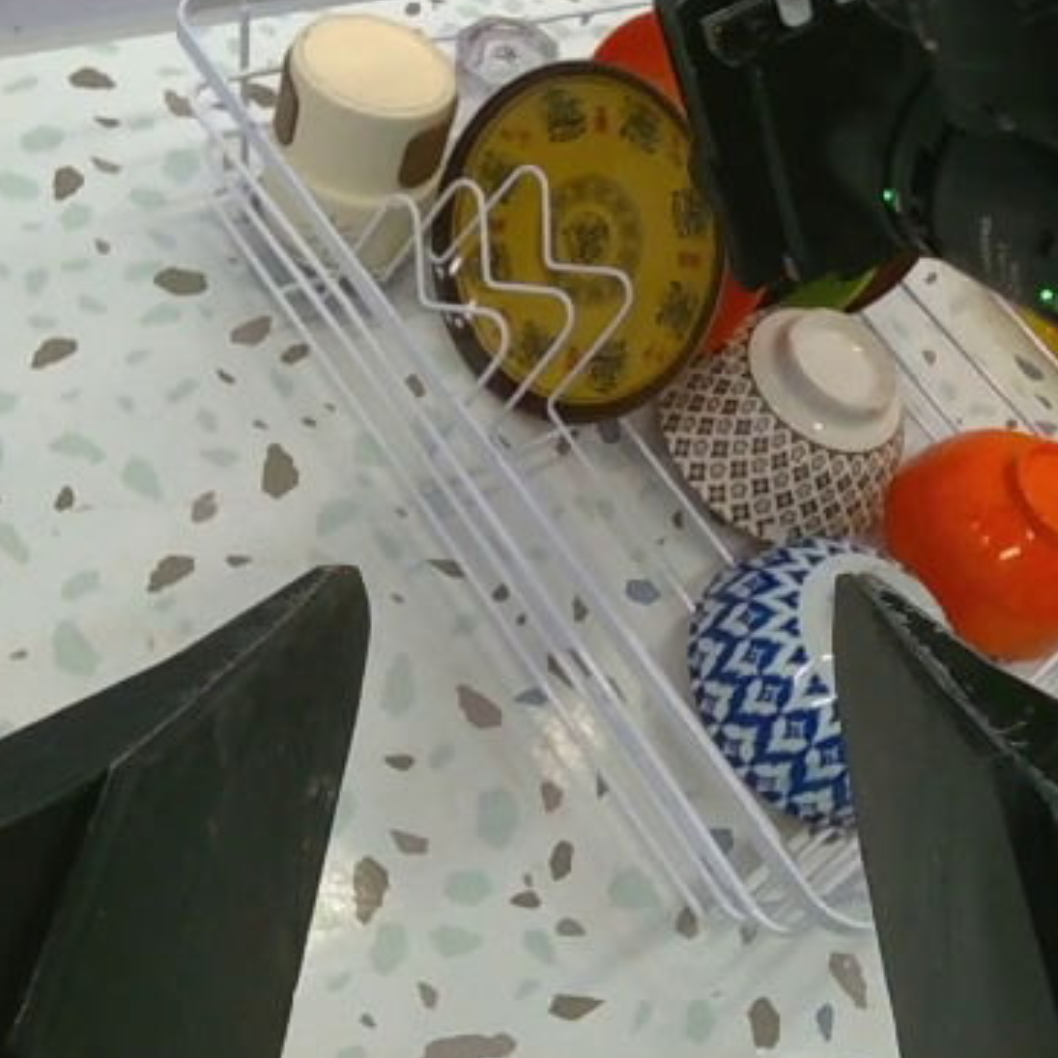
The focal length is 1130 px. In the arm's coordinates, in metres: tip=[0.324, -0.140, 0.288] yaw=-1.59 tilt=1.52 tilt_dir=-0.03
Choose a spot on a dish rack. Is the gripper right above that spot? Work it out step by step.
Dish rack: pixel (586, 555)
Going straight down, the gripper lands at: (340, 1002)
Error right in the picture ≈ 0.073 m
Error up in the picture ≈ 0.176 m
Picture right, in the arm's axes = (cos(yaw), sin(yaw)) = (cos(-1.59), sin(-1.59)) = (-0.019, -1.000)
Picture up, in the arm's axes = (-sin(yaw), cos(yaw)) = (1.000, -0.019)
Move = error right · picture right + error up · picture up = 0.073 · (-0.019, -1.000) + 0.176 · (1.000, -0.019) = (0.175, -0.076) m
New position = tip + move = (0.324, -0.140) + (0.175, -0.076) = (0.499, -0.216) m
Length of the move = √(0.175² + (-0.076)²) = 0.191 m
Lined up (within 0.02 m)? 0.191 ≥ 0.02, so no
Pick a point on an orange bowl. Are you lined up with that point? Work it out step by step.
Orange bowl: pixel (998, 514)
Going straight down, the gripper lands at: (340, 1002)
Error right in the picture ≈ 0.235 m
Error up in the picture ≈ 0.191 m
Picture right, in the arm's axes = (cos(yaw), sin(yaw)) = (cos(-1.59), sin(-1.59)) = (-0.019, -1.000)
Picture up, in the arm's axes = (-sin(yaw), cos(yaw)) = (1.000, -0.019)
Move = error right · picture right + error up · picture up = 0.235 · (-0.019, -1.000) + 0.191 · (1.000, -0.019) = (0.187, -0.239) m
New position = tip + move = (0.324, -0.140) + (0.187, -0.239) = (0.511, -0.379) m
Length of the move = √(0.187² + (-0.239)²) = 0.303 m
Lined up (within 0.02 m)? 0.303 ≥ 0.02, so no
